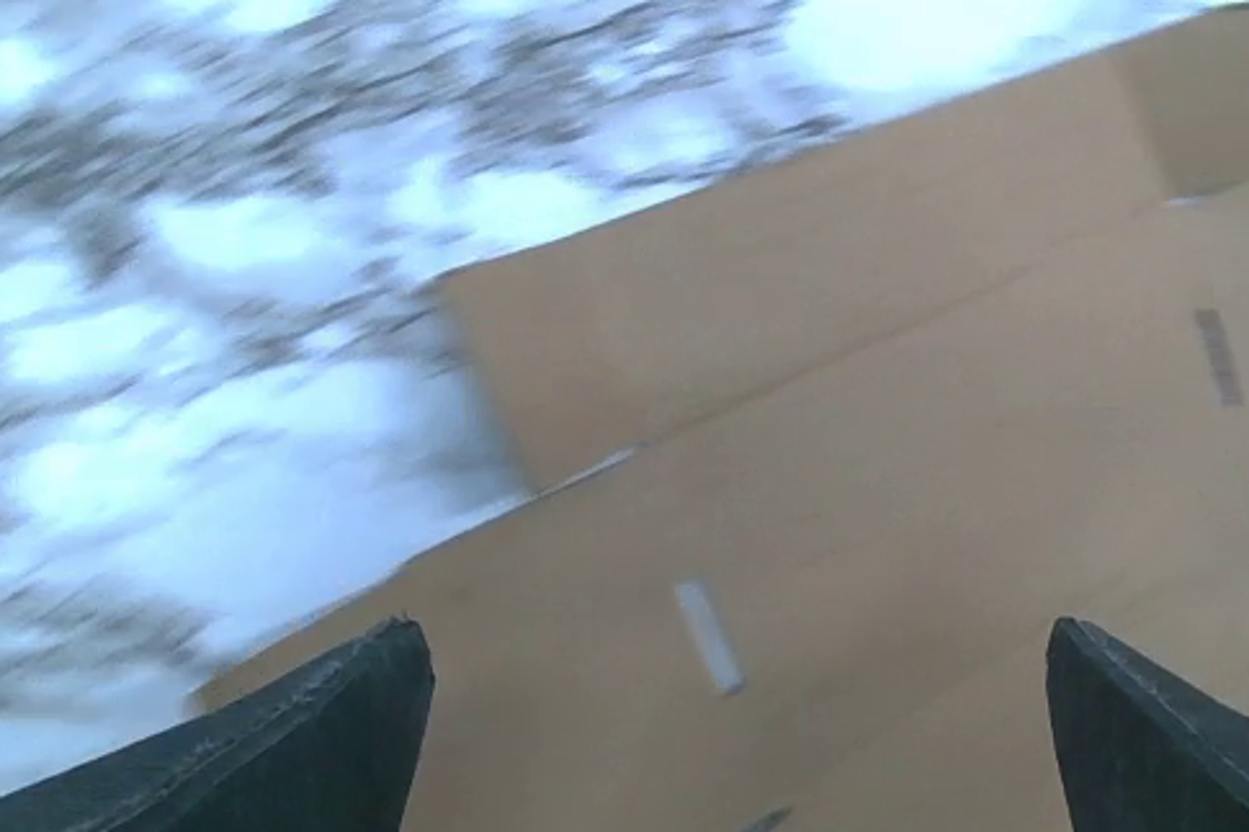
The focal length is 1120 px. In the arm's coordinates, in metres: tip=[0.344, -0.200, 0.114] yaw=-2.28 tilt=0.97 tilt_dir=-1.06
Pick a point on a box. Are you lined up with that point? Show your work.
Box: pixel (941, 392)
Going straight down, the gripper lands at: (537, 599)
Gap right in the picture: about 0.104 m
Gap up in the picture: about 0.049 m
Picture right, in the arm's axes = (cos(yaw), sin(yaw)) = (cos(-2.28), sin(-2.28)) = (-0.651, -0.759)
Picture up, in the arm's axes = (-sin(yaw), cos(yaw)) = (0.759, -0.651)
Move = gap right * picture right + gap up * picture up = 0.104 * (-0.651, -0.759) + 0.049 * (0.759, -0.651) = (-0.031, -0.111) m
Target = tip + move = (0.344, -0.200) + (-0.031, -0.111) = (0.313, -0.311) m
Distance to move = sqrt((-0.031)^2 + (-0.111)^2) = 0.115 m
Lined up (within 0.02 m)? 0.115 >= 0.02, so no
